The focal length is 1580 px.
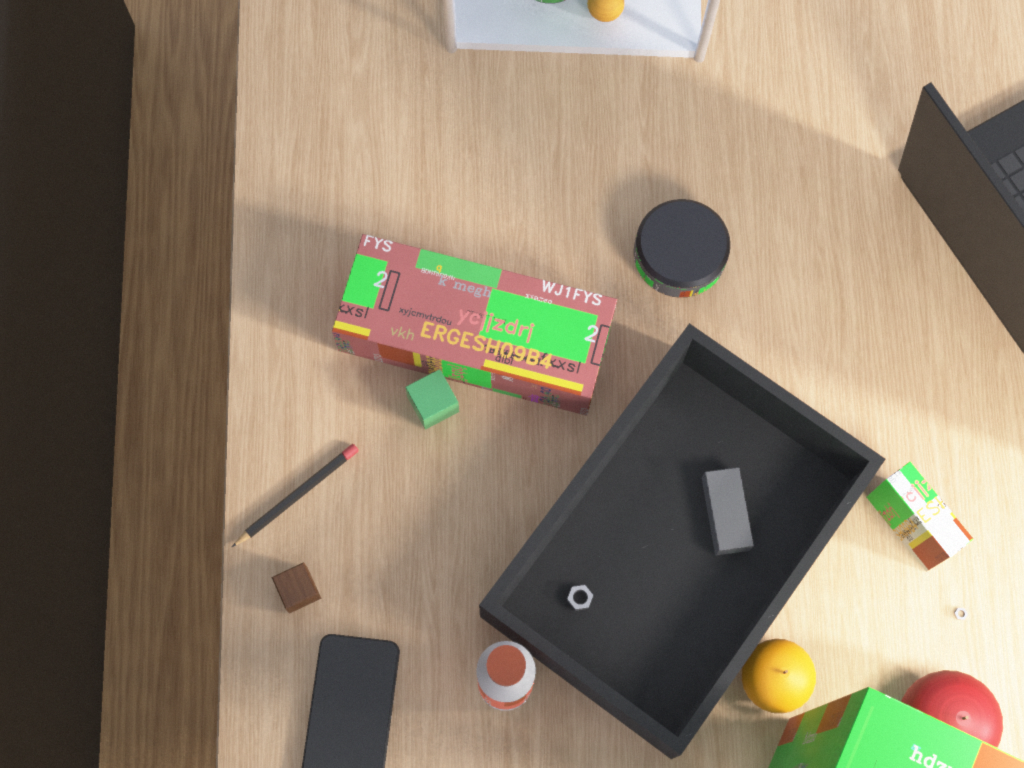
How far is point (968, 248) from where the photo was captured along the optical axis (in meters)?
1.40

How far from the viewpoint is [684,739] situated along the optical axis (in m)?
1.26

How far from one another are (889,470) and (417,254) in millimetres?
457

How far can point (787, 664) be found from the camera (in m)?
1.29

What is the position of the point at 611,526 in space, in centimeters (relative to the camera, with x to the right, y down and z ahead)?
(8.7, 12.4, 137.7)

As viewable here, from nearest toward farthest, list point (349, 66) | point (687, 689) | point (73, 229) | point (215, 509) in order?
point (687, 689)
point (349, 66)
point (73, 229)
point (215, 509)

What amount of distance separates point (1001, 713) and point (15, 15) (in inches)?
46.64

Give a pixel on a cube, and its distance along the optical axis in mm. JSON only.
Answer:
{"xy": [432, 399], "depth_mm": 1375}

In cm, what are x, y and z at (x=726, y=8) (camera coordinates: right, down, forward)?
(20.6, -36.0, 152.0)

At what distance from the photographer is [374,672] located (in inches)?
52.59

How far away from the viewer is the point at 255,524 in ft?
4.49

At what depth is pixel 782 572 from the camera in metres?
1.37

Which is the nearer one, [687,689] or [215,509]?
[687,689]

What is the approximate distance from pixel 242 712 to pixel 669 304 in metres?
0.52

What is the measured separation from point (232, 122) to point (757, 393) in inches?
42.77

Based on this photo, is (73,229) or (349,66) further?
(73,229)

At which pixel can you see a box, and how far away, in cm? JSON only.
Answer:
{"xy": [474, 324], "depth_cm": 136.6}

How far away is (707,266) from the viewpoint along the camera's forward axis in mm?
1410

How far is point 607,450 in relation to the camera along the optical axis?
4.337 ft
